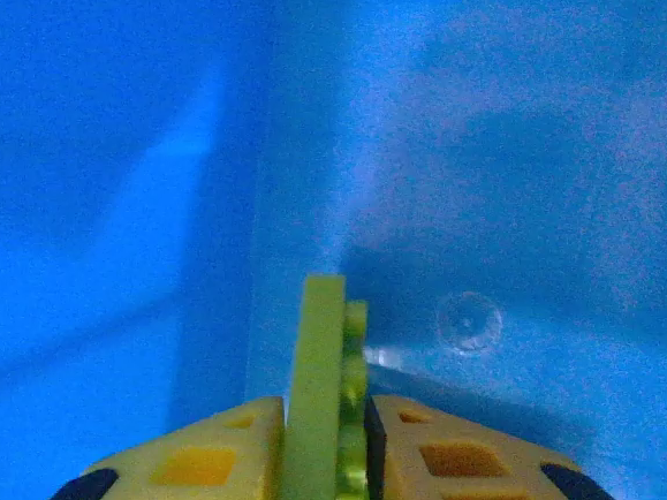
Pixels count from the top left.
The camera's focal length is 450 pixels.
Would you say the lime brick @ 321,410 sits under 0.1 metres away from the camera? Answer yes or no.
Yes.
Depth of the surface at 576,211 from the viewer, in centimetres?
10.4 centimetres.
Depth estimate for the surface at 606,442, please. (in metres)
0.110 metres.
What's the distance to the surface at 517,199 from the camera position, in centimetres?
10.8 centimetres.
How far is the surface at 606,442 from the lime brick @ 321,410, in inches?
3.1 inches.
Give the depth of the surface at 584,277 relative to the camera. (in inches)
4.2 inches.
